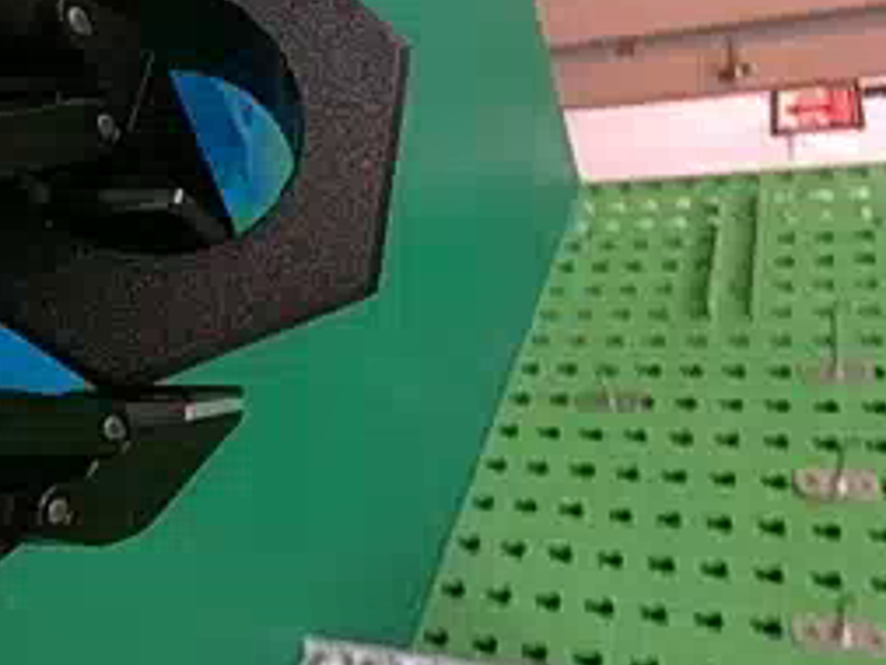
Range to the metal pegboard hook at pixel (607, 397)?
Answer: 89.0 cm.
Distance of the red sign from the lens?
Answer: 146.4 cm.
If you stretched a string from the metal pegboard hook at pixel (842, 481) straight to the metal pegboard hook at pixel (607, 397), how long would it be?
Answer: 27.5 cm.
